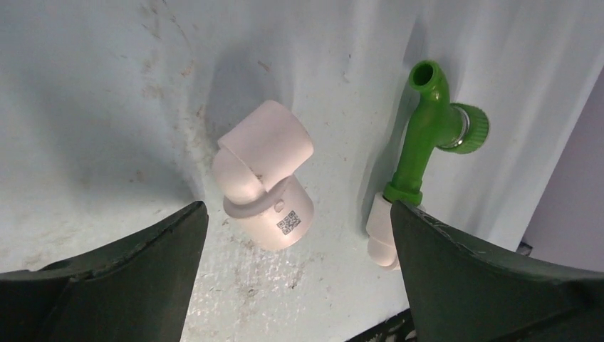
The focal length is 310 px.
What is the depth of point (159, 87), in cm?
12.4
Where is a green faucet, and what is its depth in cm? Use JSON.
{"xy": [447, 126], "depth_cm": 20.6}
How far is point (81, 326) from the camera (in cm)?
6.2
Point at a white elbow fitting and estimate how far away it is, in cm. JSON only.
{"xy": [267, 144], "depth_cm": 12.8}
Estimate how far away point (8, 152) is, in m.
0.105
